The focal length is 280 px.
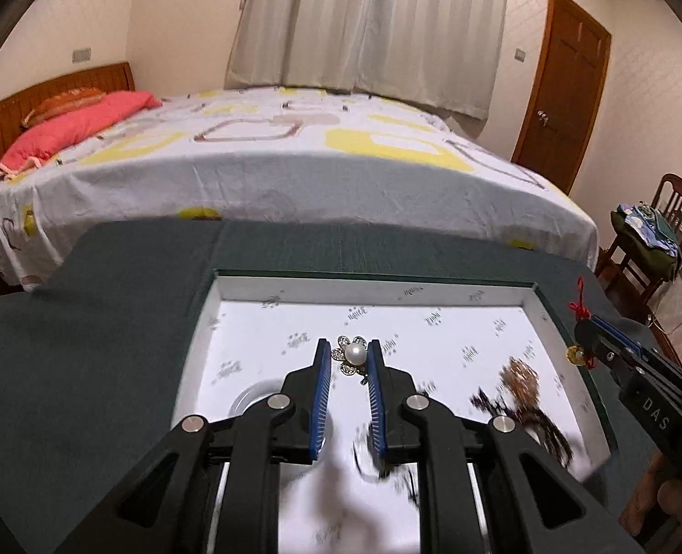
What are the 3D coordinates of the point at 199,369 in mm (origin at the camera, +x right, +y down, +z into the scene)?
(-104, 67, 179)

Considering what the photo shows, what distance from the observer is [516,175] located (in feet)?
1.627

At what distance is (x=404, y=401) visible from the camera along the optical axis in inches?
2.92

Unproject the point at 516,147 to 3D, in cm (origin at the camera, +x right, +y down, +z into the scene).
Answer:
(132.3, -99.4, 166.0)

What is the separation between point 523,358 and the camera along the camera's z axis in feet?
0.725

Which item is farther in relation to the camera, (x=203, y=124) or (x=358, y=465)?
(x=203, y=124)

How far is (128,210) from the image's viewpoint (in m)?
0.378

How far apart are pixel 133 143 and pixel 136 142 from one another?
0.044 feet

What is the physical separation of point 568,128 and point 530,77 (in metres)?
0.575

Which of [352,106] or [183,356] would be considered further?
[352,106]

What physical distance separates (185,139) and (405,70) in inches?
56.65

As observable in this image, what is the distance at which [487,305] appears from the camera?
0.269 meters

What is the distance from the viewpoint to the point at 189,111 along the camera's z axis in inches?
31.10

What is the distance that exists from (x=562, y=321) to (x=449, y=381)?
142mm

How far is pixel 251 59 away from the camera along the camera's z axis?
1.234 m

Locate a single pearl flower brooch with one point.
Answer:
[353,353]

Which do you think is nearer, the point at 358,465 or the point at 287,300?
the point at 358,465

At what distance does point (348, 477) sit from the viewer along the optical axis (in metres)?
0.141
